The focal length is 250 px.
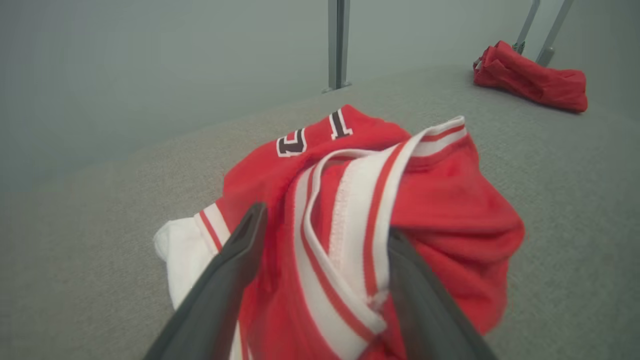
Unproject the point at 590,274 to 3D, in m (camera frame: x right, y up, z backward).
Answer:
(0.198, -0.062, -0.168)

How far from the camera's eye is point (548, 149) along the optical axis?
0.264 m

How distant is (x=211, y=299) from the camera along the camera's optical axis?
0.063m

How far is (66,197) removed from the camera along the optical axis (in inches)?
9.50

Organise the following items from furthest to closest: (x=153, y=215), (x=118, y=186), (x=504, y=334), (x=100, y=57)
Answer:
1. (x=100, y=57)
2. (x=118, y=186)
3. (x=153, y=215)
4. (x=504, y=334)

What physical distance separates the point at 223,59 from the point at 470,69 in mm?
518

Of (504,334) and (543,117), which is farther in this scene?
(543,117)

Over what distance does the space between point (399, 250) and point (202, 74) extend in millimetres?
616

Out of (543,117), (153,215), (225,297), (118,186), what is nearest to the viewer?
(225,297)

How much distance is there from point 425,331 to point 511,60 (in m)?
0.443

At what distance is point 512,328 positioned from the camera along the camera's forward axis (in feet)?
0.478

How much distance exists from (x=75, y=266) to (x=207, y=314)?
197 mm

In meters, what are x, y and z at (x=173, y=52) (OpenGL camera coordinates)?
(-0.301, 0.283, -0.492)

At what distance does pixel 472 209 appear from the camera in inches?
4.34

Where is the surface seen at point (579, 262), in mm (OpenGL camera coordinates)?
(195, -54, -174)

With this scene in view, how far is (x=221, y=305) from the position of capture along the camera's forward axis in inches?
2.50

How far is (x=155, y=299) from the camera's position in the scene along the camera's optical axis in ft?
0.516

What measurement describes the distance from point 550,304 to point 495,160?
0.144 meters

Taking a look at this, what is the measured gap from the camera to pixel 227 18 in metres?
0.506

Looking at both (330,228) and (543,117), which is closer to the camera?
(330,228)

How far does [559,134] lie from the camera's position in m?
0.289

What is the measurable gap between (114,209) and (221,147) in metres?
0.121

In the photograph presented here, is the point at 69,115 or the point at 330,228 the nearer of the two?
the point at 330,228
